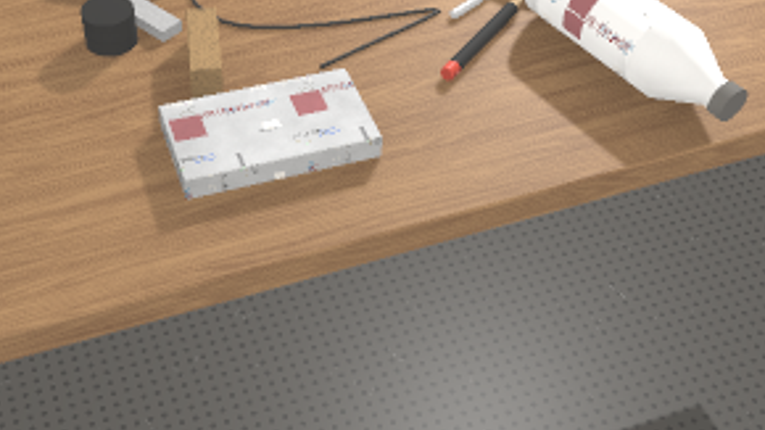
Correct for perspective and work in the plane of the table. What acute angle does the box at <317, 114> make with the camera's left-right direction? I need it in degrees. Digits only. 20
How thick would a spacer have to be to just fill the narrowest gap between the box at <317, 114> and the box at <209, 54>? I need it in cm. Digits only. 1.7
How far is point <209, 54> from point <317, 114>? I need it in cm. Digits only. 11.0
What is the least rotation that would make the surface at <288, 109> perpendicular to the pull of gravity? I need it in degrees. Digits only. 0
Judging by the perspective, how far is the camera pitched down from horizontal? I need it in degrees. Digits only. 46
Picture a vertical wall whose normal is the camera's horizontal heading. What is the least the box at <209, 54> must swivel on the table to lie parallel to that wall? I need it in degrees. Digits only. 81
